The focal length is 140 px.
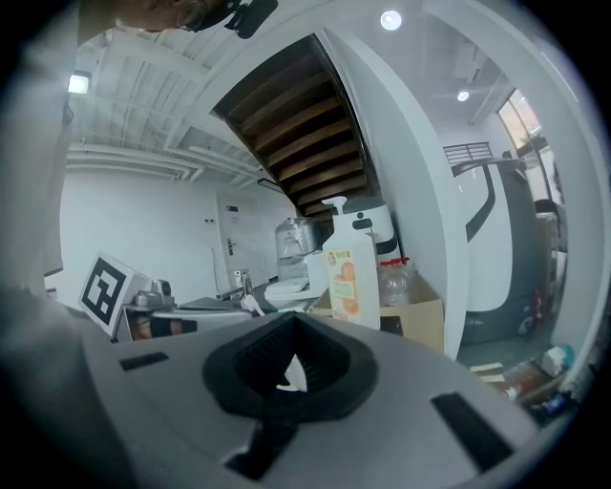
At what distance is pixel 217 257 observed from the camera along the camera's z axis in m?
2.261

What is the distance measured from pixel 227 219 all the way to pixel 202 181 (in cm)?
82.3

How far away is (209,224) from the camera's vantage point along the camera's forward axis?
7.295 ft

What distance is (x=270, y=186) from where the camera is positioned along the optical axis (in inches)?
117.06

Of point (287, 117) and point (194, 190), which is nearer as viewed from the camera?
point (287, 117)

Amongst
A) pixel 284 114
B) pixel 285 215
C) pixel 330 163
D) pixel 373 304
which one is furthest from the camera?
pixel 285 215

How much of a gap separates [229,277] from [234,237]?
75.7 centimetres

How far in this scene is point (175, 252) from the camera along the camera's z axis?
1.712m

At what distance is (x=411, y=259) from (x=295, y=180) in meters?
1.787

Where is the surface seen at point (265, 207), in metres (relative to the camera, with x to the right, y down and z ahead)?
(-0.881, -0.894, 3.460)

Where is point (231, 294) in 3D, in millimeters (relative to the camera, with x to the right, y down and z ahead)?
(-238, 173, 450)

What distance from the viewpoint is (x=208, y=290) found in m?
2.030

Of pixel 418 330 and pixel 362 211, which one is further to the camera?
pixel 362 211

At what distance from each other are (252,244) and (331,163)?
2.158 metres

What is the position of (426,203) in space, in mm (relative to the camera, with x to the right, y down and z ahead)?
(517, -166, 479)

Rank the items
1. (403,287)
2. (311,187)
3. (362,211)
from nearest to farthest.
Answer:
(403,287)
(362,211)
(311,187)

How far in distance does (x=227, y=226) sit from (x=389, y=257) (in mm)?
2589

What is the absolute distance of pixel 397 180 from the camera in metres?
0.849

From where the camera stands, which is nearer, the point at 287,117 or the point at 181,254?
the point at 287,117

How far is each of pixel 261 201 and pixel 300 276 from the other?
2.478 metres

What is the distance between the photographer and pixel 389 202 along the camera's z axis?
146.8cm

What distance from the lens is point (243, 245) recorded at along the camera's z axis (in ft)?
9.092

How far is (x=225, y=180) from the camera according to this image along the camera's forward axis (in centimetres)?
257.7
